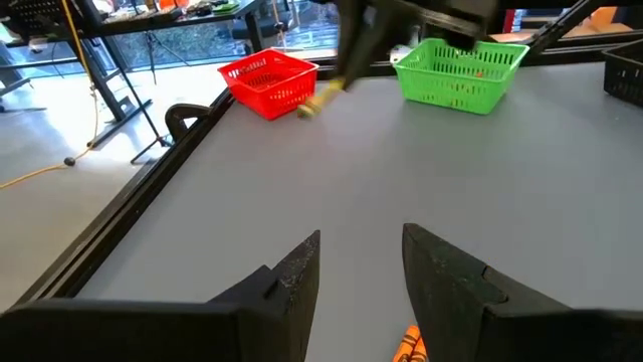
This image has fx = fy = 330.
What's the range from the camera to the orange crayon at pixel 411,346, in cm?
21.8 cm

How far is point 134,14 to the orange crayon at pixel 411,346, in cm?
225.0 cm

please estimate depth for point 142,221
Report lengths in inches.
14.3 in

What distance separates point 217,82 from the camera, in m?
2.948 m

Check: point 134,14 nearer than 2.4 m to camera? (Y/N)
Y

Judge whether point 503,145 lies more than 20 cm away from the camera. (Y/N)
Y

